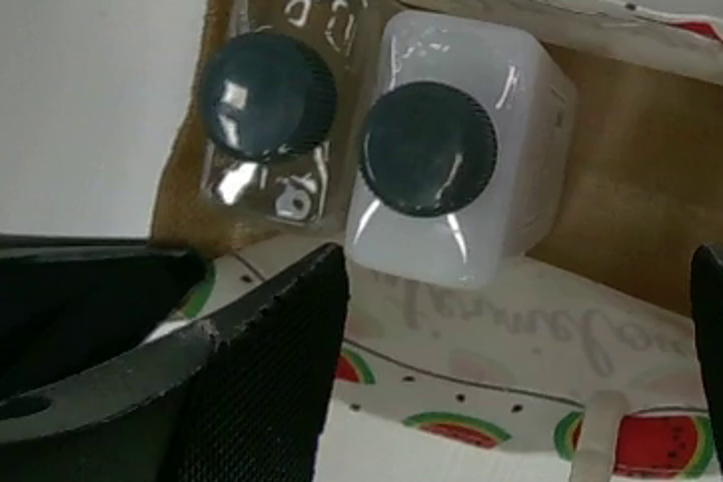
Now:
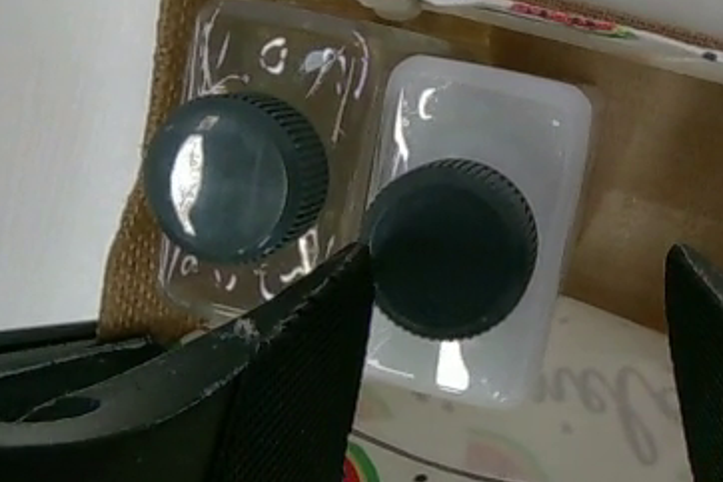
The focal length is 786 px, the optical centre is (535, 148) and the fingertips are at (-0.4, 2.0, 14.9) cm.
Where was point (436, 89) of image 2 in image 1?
[421, 32]
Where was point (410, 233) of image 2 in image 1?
[397, 132]
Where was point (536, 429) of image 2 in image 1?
[509, 350]
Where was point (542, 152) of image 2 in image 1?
[501, 77]
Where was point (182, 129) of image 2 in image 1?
[227, 57]
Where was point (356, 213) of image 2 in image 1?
[359, 129]
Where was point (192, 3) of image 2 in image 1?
out of view
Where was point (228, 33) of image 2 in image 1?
out of view
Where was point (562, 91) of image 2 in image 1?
[517, 34]
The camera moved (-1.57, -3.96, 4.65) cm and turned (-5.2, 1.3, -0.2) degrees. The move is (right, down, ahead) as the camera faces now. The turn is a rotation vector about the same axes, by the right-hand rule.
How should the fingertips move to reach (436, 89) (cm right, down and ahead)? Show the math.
In image 1: (421, 32)
Lens distortion: small
Corrected for the turn = (421, 32) rotated by (5.2, -1.3, 0.2) degrees = (401, -43)
Shift in y = -43 − 89 = -132 px
Pixels from centre = -43 − 148 = -191 px
Depth = (focal length × move down − pixels from centre × move ahead) / shift = (786 × (-3.96) − (-191) × 4.65) / (-132) = (-3112.56 − (-888.15)) / (-132) = -2224.41 / (-132) = 16.9 cm
Right of the camera = (x − centre x) × depth / focal length = (436 − 535) × 16.9 / 786 = -2.1 cm
Down from the camera = (y − centre y) × depth / focal length = (89 − 148) × 16.9 / 786 = -1.3 cm
Offset = (right, down, depth) − fingertips = (-2.1, -1.3, 16.9) − (-0.4, 2.0, 14.9) = (-1.7, -3.3, 2.0) cm
Between the fingers? no
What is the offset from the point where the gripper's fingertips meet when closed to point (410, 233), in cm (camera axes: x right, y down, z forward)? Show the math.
In image 1: (397, 132)
Lens distortion: small
Corrected for the turn = (397, 132) rotated by (5.2, -1.3, 0.2) degrees = (378, 60)
Shift in y = 60 − 233 = -173 px
Pixels from centre = 60 − 148 = -88 px
Depth = (focal length × move down − pixels from centre × move ahead) / shift = (786 × (-3.96) − (-88) × 4.65) / (-173) = (-3112.56 − (-409.2)) / (-173) = -2703.36 / (-173) = 15.6 cm
Right of the camera = (x − centre x) × depth / focal length = (410 − 535) × 15.6 / 786 = -2.5 cm
Down from the camera = (y − centre y) × depth / focal length = (233 − 148) × 15.6 / 786 = 1.7 cm
Offset = (right, down, depth) − fingertips = (-2.5, 1.7, 15.6) − (-0.4, 2.0, 14.9) = (-2.1, -0.3, 0.7) cm
Between the fingers? maybe
